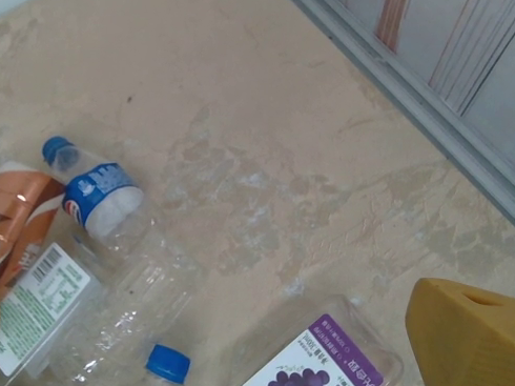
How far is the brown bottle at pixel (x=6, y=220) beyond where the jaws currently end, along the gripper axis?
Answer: about 7.4 inches
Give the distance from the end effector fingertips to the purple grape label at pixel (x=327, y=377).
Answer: about 8.9 inches
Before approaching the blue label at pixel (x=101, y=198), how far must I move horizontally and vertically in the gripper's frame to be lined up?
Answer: left 3.4 inches and down 5.0 inches
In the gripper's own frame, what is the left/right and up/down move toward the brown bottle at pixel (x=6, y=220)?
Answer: left 6.0 inches and down 4.8 inches
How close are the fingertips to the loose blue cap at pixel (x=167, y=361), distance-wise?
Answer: about 9.3 inches
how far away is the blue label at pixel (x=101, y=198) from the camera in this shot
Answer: about 14.1 inches
